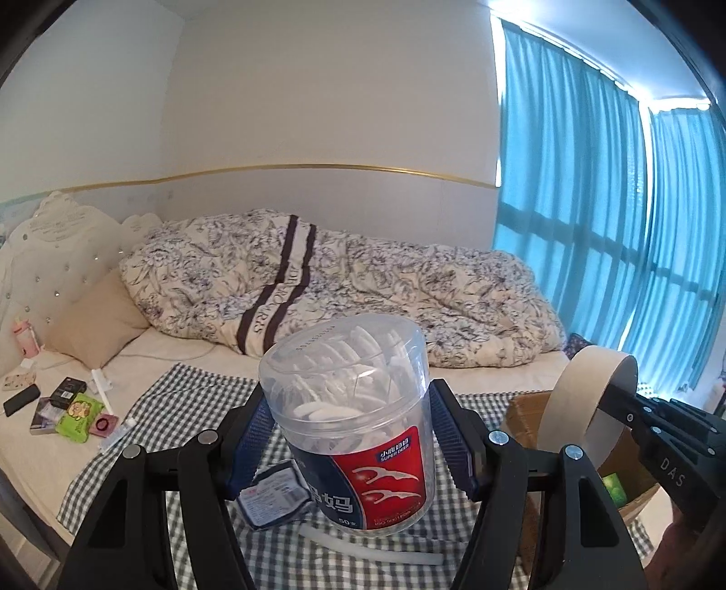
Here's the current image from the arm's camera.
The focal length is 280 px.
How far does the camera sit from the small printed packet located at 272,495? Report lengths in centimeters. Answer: 33.7 cm
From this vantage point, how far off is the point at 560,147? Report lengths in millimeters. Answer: 1145 mm
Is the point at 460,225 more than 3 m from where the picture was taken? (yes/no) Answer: No
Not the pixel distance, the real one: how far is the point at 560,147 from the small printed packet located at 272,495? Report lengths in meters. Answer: 2.077 m
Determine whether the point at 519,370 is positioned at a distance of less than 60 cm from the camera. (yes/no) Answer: No
